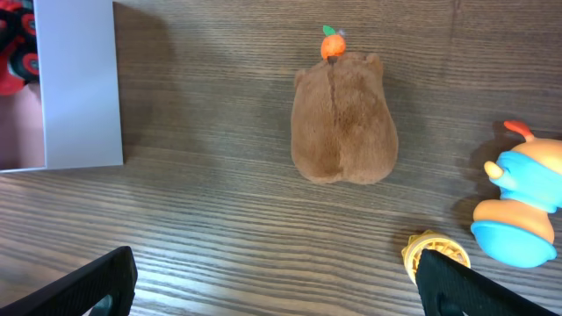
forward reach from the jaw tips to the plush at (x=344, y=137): 4.4 inches
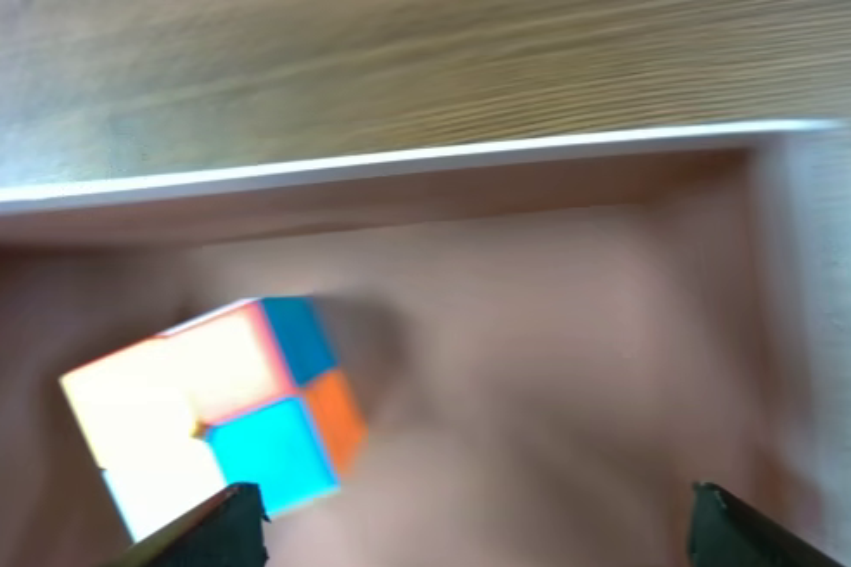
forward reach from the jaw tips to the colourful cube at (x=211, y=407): 1.4 inches
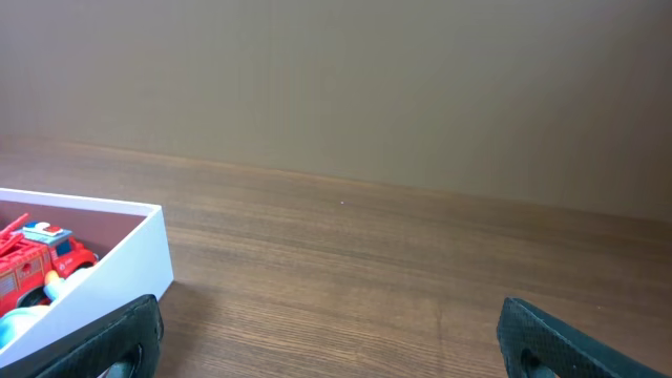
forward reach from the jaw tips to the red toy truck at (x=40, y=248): 6.6 inches
